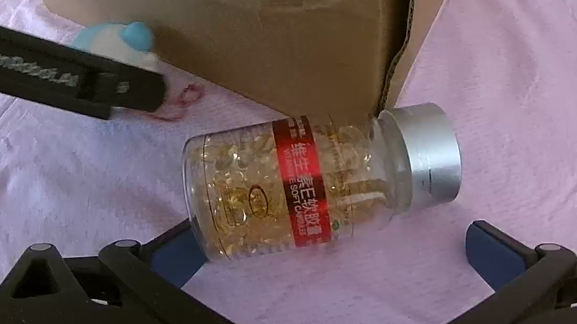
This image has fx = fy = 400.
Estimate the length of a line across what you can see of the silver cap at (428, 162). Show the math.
Physical span: about 3.5 cm
Opposite edges: (410, 106), (442, 202)
Apparent span = sqrt((442 - 410)^2 + (202 - 106)^2) = 101 px
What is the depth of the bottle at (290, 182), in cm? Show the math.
Physical span: about 8.7 cm
Opposite edges: (187, 201), (459, 153)
Apparent span = sqrt((459 - 187)^2 + (201 - 153)^2) = 276 px
Depth = focal length * physical span / apparent span = 400 * 8.7 / 276 = 12.6 cm
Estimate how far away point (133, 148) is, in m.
0.169
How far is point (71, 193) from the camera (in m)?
0.153
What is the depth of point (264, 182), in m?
0.117
